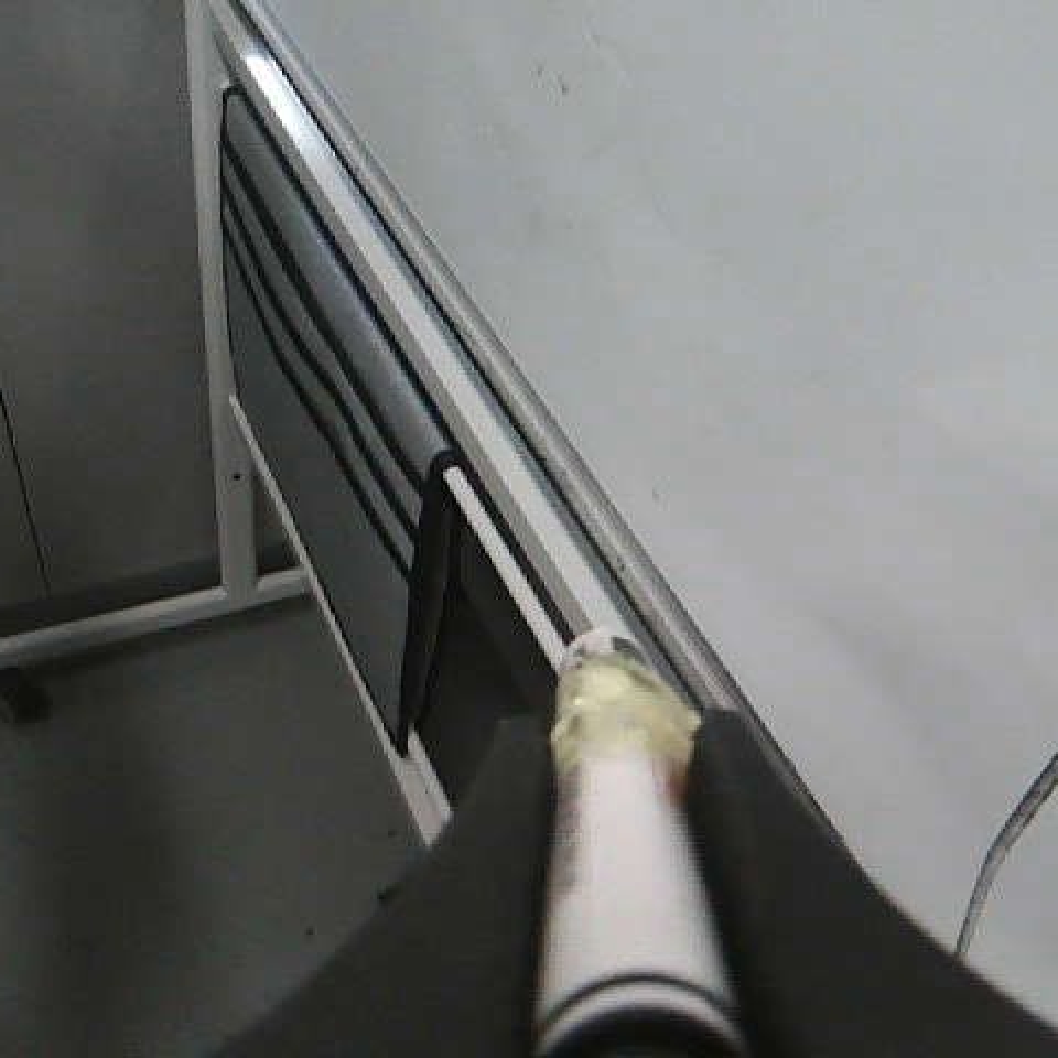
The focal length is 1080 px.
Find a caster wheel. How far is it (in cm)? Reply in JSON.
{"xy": [12, 693], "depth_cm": 116.0}
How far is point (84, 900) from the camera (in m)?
1.065
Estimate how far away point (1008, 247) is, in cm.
23.1
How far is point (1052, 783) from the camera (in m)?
0.250
